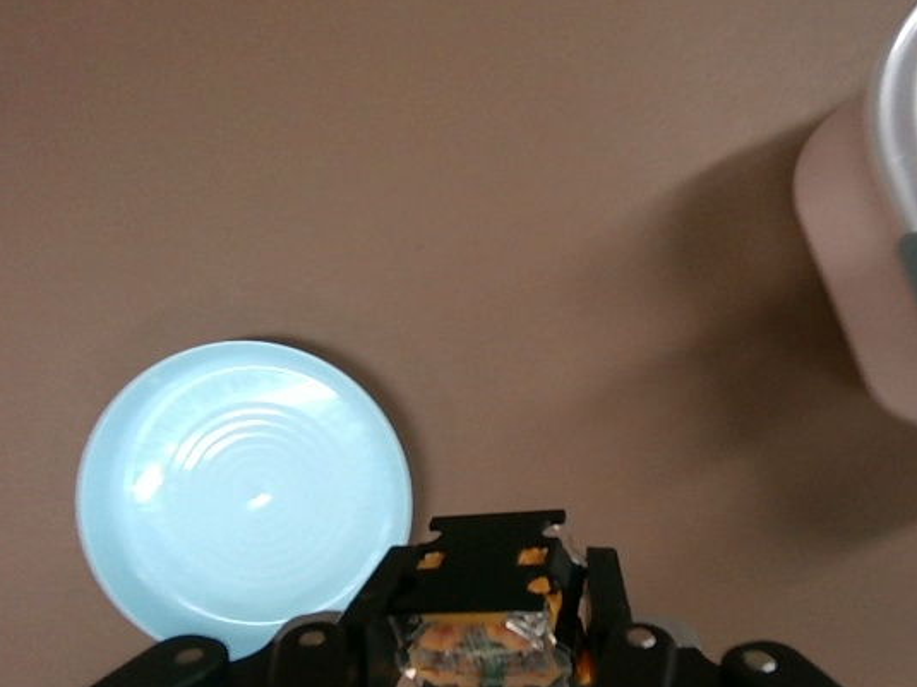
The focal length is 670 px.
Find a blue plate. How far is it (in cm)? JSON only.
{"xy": [247, 494], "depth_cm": 38.6}
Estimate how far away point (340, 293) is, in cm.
38.9
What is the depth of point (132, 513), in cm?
37.9
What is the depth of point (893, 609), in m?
0.420
